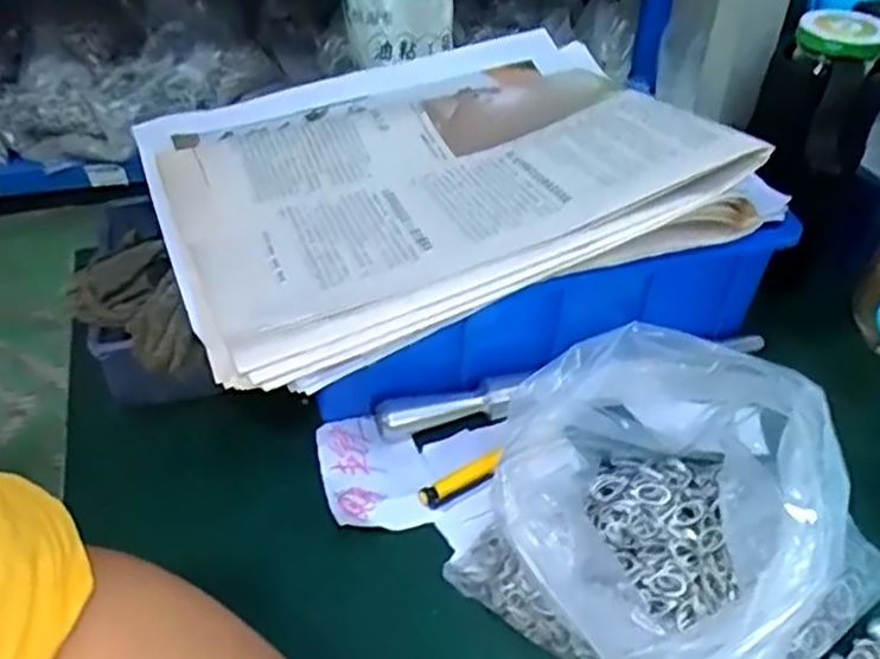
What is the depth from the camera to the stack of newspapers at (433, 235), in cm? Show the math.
Opposite edges: (185, 306), (763, 140)
True size across the line of sight: about 34.7 cm
Size in pixels = sqrt((763 - 185)^2 + (306 - 140)^2) = 601 px
Focal length: about 770 px
Distance = focal length * true size / size in pixels = 770 * 34.7 / 601 = 44.5 cm
